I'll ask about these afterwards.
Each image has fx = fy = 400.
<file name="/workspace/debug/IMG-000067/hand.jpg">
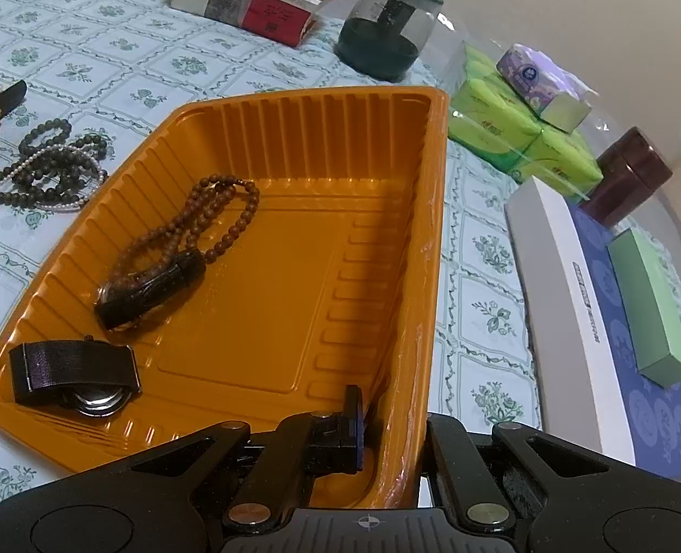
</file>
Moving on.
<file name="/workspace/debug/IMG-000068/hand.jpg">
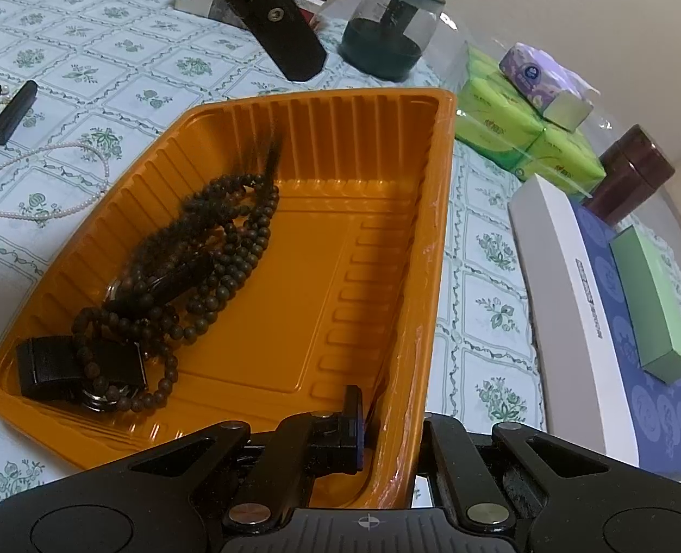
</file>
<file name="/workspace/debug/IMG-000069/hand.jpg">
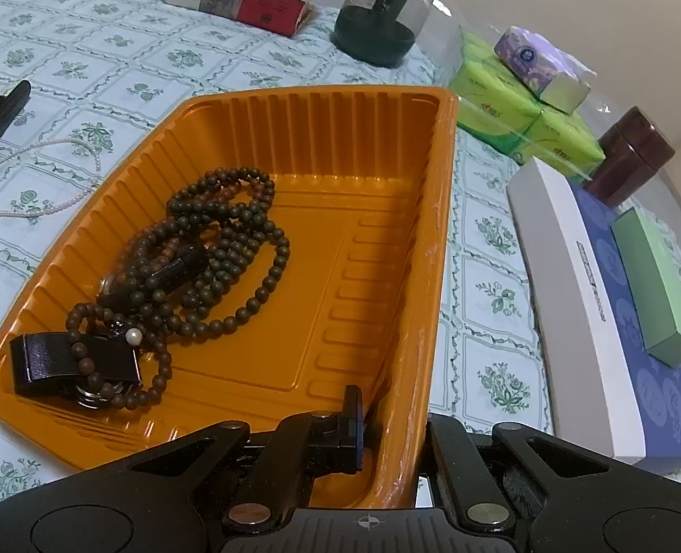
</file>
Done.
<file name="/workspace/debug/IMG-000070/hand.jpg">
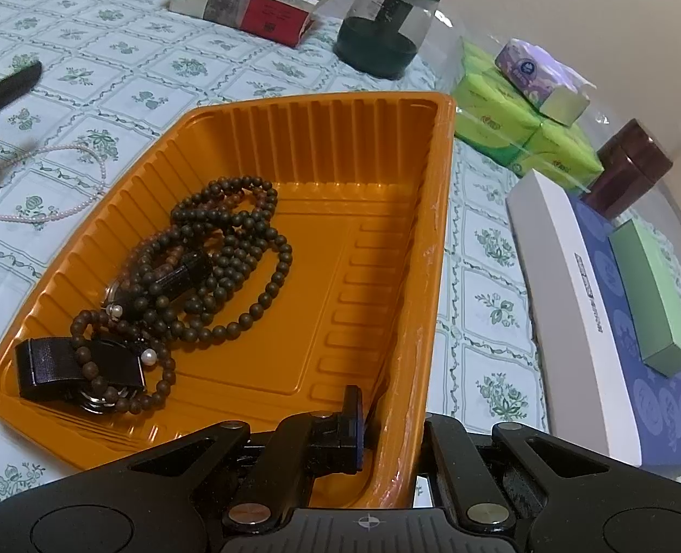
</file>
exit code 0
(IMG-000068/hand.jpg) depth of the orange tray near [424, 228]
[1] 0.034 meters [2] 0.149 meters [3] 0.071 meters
[2]
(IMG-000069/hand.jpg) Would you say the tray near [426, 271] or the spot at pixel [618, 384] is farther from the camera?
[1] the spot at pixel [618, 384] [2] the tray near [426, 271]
[1]
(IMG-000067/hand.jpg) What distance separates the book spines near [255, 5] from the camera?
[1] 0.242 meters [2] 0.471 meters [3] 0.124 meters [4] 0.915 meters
[2]
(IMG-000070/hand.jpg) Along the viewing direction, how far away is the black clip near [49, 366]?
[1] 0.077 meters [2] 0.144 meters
[2]
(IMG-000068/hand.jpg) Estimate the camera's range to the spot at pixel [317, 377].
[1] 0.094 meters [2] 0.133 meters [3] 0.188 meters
[3]
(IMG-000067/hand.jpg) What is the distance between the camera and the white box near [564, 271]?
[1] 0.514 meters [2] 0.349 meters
[2]
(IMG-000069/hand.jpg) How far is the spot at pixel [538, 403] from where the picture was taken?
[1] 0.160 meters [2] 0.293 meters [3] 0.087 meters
[2]
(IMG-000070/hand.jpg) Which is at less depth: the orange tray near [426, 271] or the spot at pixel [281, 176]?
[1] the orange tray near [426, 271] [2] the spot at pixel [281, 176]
[1]
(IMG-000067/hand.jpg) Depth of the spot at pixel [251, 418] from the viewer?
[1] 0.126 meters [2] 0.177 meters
[2]
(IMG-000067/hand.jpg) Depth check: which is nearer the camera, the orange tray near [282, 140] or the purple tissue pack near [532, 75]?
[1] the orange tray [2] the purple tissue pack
[1]
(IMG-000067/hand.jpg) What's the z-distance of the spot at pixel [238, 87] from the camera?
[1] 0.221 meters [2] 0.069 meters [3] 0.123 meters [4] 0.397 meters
[4]
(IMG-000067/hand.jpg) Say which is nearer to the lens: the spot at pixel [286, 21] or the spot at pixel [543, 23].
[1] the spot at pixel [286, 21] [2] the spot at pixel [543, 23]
[1]
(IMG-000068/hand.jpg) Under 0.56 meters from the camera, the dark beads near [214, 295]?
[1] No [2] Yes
[2]
